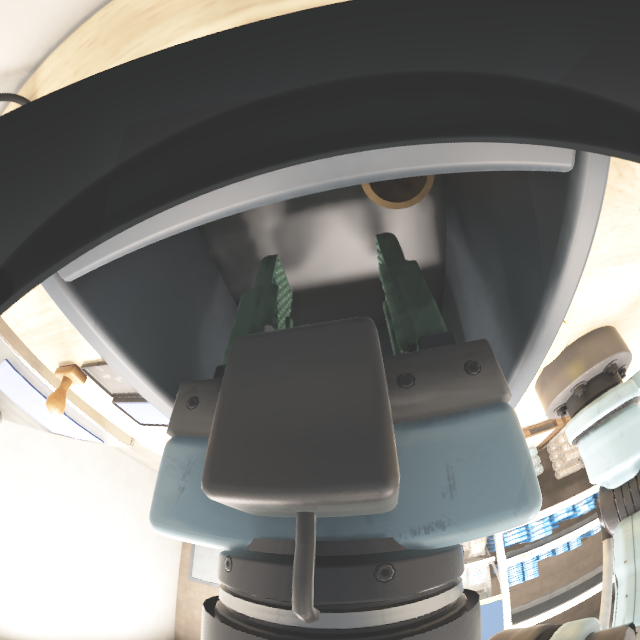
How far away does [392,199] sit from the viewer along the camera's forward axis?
0.367 feet

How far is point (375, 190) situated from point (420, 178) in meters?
0.021

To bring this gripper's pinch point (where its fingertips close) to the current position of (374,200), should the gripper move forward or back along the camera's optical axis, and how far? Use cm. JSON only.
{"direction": "back", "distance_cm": 4.6}

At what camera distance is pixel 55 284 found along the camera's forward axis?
0.201ft

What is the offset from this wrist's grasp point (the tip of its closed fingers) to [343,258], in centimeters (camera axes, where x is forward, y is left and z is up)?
(1.3, -0.8, 0.6)

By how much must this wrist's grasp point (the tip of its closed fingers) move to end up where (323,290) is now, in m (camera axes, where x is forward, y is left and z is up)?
(0.030, 0.004, -0.011)

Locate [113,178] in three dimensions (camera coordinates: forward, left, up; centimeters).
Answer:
(3.6, 3.6, 2.4)

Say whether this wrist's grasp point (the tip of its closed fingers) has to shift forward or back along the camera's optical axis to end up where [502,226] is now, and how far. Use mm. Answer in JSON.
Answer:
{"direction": "back", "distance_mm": 71}

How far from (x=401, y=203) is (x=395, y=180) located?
29mm

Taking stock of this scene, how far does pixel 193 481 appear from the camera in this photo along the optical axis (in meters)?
0.058

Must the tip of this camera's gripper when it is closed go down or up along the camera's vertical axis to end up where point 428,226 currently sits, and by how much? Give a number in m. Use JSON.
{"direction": "up", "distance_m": 0.023}

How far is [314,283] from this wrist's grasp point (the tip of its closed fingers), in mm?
29

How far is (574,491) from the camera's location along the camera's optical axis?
302.4cm

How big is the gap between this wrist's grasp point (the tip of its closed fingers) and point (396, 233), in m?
0.042

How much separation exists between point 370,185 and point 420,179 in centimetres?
2.2

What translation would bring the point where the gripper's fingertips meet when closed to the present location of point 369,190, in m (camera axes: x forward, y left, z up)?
(-0.049, -0.014, 0.022)

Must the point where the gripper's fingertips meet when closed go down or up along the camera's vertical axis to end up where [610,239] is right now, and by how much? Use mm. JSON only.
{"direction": "up", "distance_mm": 44}

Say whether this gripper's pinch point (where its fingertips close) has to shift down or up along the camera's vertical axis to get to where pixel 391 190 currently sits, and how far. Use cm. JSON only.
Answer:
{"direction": "up", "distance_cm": 3.0}

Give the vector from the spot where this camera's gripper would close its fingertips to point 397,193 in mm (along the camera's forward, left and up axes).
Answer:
(-39, -29, 26)

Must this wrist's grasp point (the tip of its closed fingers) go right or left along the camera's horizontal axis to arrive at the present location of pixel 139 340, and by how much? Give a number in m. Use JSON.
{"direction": "left", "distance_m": 0.076}
